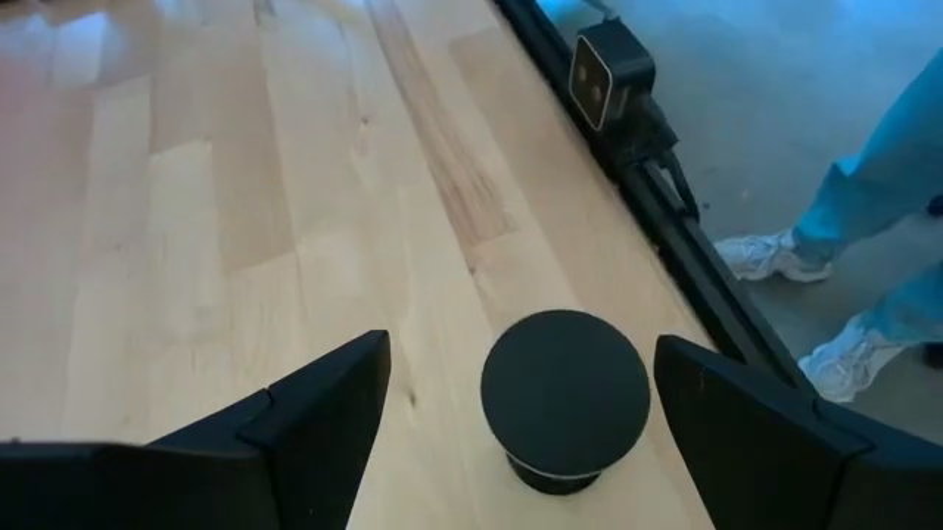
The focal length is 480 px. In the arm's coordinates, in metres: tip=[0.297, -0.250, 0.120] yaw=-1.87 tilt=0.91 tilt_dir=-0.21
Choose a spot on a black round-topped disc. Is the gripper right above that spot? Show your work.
Black round-topped disc: pixel (565, 380)
Spot straight below the gripper: (523, 389)
Gap right in the image ≈ 0.011 m
Gap up in the image ≈ 0.002 m
Image right, in the arm's axes = (cos(yaw), sin(yaw)) = (cos(-1.87), sin(-1.87)) = (-0.295, -0.956)
Image up, in the arm's axes = (-sin(yaw), cos(yaw)) = (0.956, -0.295)
Move = gap right × image right + gap up × image up = 0.011 × (-0.295, -0.956) + 0.002 × (0.956, -0.295) = (-0.001, -0.011) m
New position = tip + move = (0.297, -0.250) + (-0.001, -0.011) = (0.296, -0.261) m
Length of the move = √((-0.001)² + (-0.011)²) = 0.011 m
Lined up (within 0.02 m)? 0.011 < 0.02, so yes
